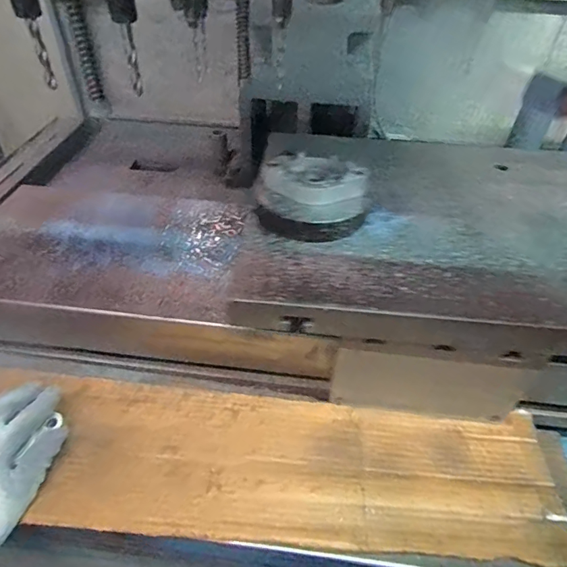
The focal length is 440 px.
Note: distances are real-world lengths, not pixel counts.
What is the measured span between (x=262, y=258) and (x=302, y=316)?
0.228 feet

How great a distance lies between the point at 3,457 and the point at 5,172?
614mm

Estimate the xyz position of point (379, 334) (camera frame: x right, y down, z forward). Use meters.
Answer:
(0.083, 0.044, 0.381)

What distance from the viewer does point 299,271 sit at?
397mm

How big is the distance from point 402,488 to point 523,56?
2.817 feet

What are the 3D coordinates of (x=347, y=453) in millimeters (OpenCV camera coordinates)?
(64, 168, 433)

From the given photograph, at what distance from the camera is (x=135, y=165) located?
94.3 centimetres

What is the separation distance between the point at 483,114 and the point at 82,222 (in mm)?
830

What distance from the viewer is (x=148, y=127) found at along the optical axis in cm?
100.7

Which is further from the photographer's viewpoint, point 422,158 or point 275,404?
point 422,158

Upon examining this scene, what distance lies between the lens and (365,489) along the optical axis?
409 mm

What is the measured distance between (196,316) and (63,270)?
0.173 m

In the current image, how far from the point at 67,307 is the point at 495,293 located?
0.415m

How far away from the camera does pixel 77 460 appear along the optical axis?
0.424 m

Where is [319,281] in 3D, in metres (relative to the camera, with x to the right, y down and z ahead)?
(0.032, -0.002, 0.387)

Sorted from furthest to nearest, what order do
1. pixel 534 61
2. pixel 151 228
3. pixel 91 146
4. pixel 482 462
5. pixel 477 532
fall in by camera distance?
pixel 91 146, pixel 534 61, pixel 151 228, pixel 482 462, pixel 477 532

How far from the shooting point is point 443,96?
3.005 feet

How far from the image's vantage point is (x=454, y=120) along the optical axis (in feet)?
3.107

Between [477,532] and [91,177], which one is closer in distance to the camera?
[477,532]

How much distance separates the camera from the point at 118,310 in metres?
0.457

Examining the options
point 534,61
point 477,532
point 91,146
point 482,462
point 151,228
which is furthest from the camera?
point 91,146

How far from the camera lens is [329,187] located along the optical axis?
0.438 m

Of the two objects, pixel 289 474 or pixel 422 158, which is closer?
pixel 289 474
